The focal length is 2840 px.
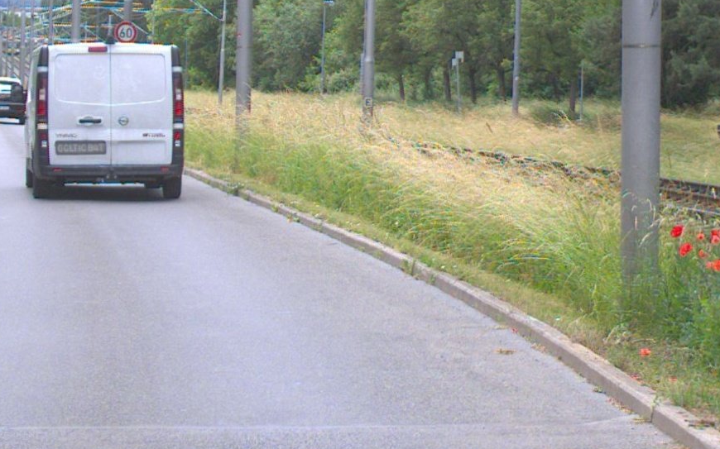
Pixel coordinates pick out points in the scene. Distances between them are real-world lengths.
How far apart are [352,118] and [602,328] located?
15352 millimetres

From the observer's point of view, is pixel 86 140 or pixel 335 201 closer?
pixel 335 201

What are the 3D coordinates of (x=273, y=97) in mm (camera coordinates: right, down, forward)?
(-1158, -1689, 38051)

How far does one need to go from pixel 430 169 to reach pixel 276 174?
42.2ft

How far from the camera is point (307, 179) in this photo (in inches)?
1411

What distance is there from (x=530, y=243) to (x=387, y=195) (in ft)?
27.2

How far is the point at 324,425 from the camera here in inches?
503

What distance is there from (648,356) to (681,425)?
2050mm

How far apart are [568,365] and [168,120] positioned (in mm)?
19423

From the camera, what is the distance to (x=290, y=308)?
18870 mm

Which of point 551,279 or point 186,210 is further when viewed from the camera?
point 186,210

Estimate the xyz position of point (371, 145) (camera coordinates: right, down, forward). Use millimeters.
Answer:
(120, -856, 30864)

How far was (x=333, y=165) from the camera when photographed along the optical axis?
34.5 m

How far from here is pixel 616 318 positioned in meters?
17.3

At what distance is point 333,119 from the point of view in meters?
33.0

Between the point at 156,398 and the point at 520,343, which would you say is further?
the point at 520,343

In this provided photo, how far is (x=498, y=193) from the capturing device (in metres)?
20.6

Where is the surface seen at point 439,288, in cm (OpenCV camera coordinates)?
(57, 46, 2040)

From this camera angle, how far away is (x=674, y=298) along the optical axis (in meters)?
16.5

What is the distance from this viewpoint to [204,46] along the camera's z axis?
3433 cm

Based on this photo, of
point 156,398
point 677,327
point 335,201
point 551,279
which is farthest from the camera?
point 335,201

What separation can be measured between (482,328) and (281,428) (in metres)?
5.04

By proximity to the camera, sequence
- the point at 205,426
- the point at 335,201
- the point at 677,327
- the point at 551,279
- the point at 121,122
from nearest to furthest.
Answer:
the point at 205,426 < the point at 677,327 < the point at 551,279 < the point at 335,201 < the point at 121,122
